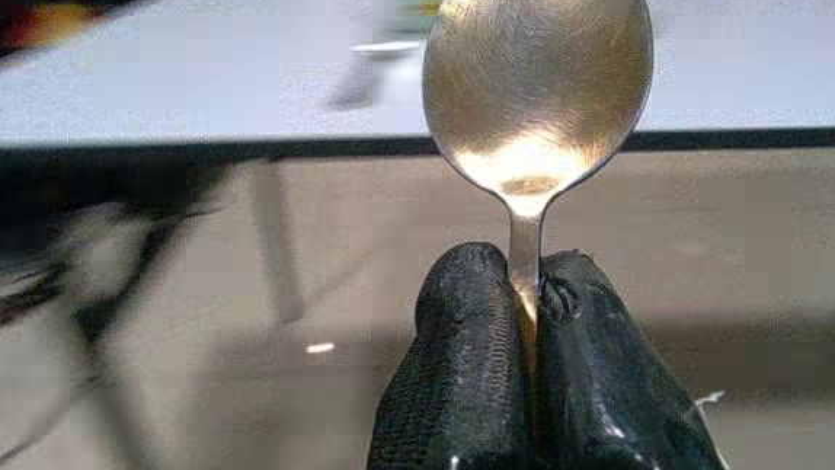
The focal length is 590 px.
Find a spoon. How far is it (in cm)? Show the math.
Position in the image: (537, 42)
Edges: (423, 93), (605, 165)
Size in pixels = √((605 − 423)² + (165 − 93)²) = 196 px
Actual size ≈ 3.9 cm
Depth = focal length × actual size / size in pixels = 590 × 3.9 / 196 = 11.7 cm
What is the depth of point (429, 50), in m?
0.121
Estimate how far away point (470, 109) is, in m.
0.117
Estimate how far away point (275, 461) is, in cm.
91.6
